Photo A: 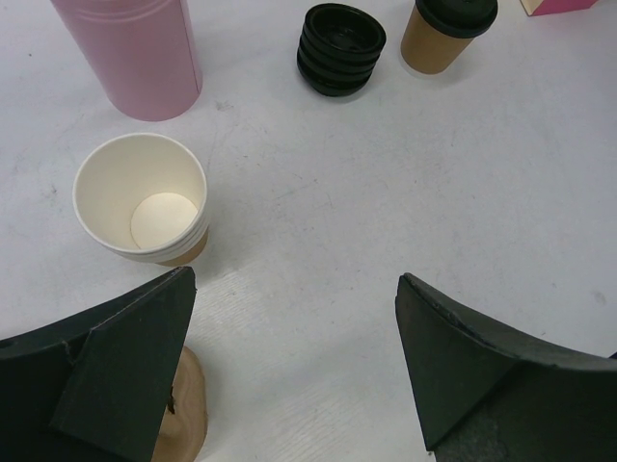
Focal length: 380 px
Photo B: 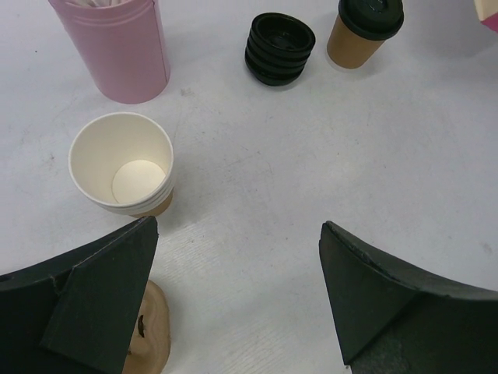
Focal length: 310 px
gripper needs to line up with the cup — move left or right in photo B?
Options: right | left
right

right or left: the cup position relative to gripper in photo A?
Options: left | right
left

